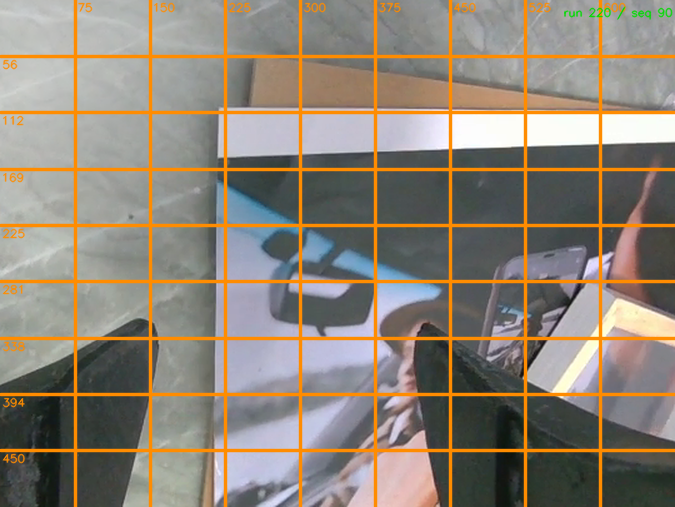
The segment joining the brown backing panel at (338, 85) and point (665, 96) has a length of 7.7 inches.
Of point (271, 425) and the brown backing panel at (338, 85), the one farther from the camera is point (271, 425).
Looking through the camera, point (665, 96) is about 11.5 inches away.
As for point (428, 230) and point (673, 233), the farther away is point (673, 233).
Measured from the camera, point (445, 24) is 8.4 inches away.
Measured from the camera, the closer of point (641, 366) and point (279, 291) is point (279, 291).
